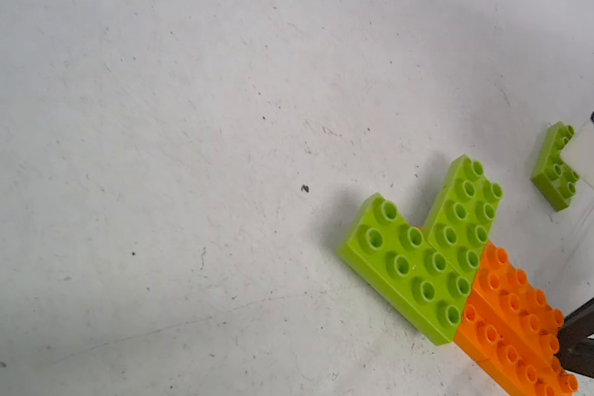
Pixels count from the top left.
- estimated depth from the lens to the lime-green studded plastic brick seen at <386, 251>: 8 inches.
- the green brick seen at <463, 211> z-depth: 9 inches.
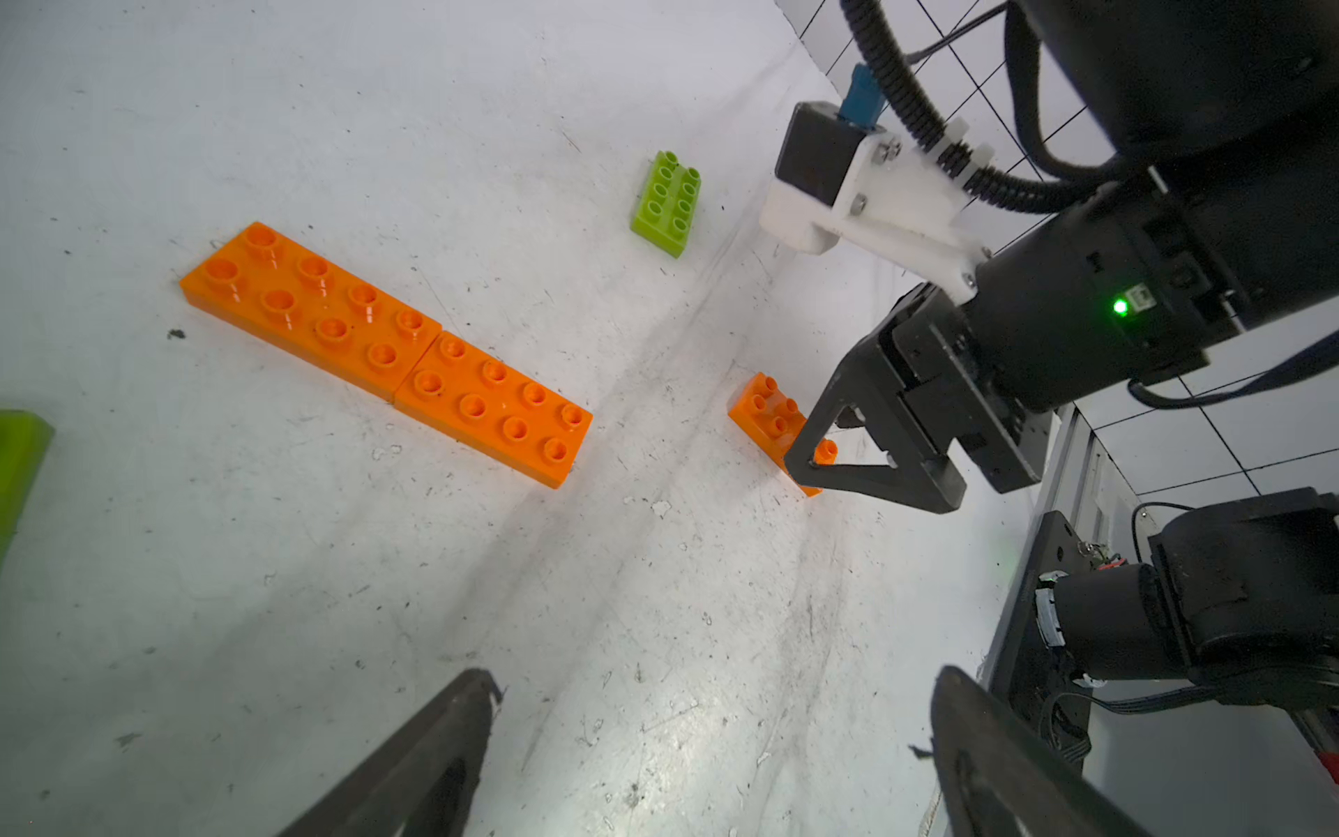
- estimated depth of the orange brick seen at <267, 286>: 6 inches.
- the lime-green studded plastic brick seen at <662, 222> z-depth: 10 inches.
